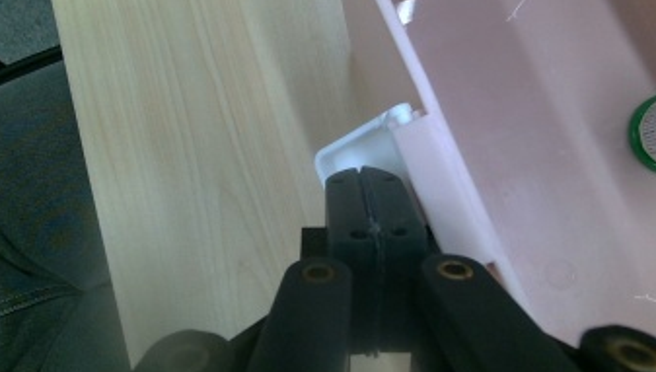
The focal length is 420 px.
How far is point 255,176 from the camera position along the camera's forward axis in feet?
0.724

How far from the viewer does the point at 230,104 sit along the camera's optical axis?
0.741ft

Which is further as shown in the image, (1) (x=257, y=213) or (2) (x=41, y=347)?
(2) (x=41, y=347)

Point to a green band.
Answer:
(639, 148)

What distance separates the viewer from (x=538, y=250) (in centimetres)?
20.1

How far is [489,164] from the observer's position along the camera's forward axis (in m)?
0.206

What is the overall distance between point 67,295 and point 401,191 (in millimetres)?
343

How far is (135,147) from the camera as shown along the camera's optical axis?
230mm

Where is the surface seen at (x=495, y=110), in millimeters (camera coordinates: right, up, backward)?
(82, 37, -208)

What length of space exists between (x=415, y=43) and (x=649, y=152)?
117 mm

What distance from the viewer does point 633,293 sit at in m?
0.195

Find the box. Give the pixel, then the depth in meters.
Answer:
(534, 92), 0.206 meters

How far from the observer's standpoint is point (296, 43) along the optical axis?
225 millimetres

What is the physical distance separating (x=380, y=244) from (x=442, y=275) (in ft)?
0.047

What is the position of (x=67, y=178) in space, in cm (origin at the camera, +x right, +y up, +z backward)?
(-19.6, 0.6, -31.3)

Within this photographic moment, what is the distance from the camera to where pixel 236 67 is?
0.746 ft

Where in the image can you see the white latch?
(363, 150)

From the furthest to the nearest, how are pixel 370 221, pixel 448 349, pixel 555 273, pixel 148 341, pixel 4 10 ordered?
pixel 4 10 > pixel 148 341 > pixel 555 273 > pixel 370 221 > pixel 448 349

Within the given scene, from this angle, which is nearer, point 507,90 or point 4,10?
point 507,90

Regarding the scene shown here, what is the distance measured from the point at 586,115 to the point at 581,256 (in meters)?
0.067
